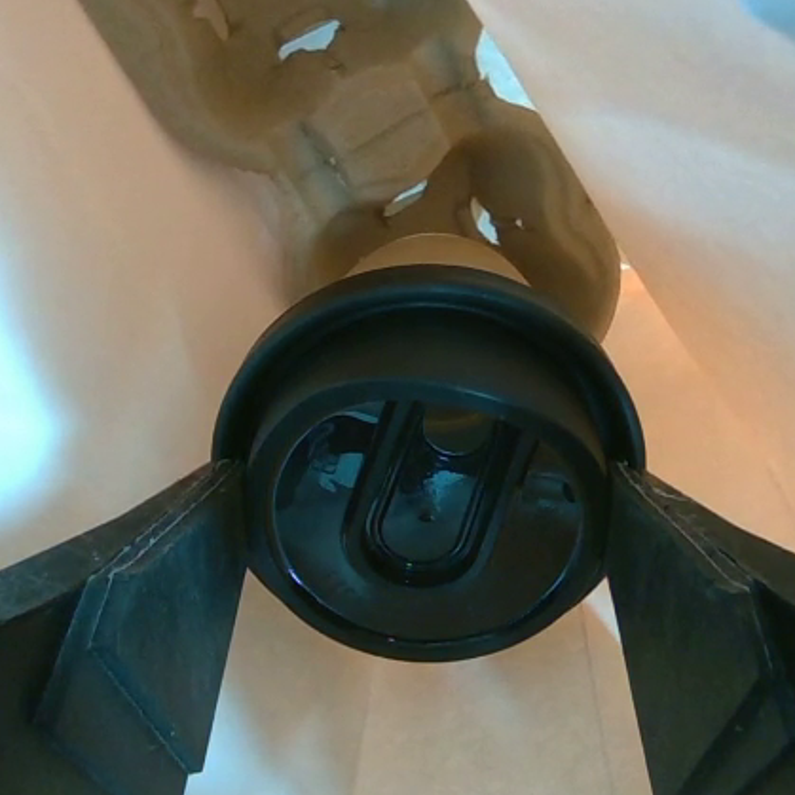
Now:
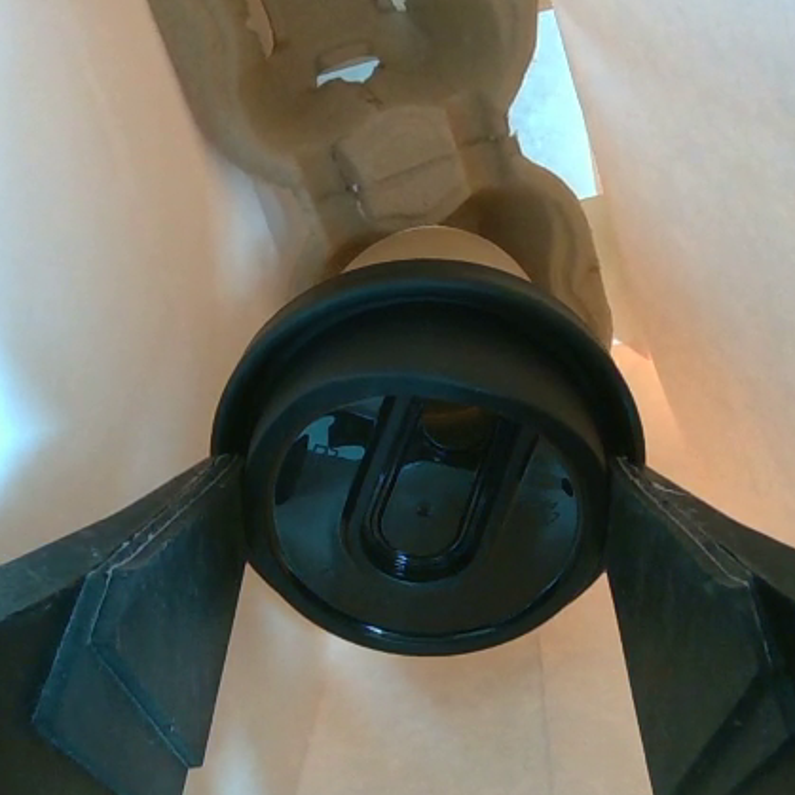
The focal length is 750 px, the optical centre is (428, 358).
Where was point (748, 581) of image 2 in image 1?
on the gripper
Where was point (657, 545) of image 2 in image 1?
on the gripper
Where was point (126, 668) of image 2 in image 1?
on the gripper
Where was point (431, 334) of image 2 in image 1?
moved
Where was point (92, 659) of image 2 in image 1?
on the gripper
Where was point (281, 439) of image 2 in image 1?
moved
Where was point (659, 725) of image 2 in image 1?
on the gripper
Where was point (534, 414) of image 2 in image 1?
moved
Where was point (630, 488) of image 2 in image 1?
on the gripper
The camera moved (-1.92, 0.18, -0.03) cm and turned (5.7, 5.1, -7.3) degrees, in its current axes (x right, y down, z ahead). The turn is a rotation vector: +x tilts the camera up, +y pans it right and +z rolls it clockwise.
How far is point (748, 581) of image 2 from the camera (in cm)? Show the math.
In image 1: it moves with the camera, so can't triangulate
Depth ≈ 8.6 cm
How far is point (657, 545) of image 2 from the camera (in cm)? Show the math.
In image 1: it moves with the camera, so can't triangulate
Depth ≈ 11.5 cm
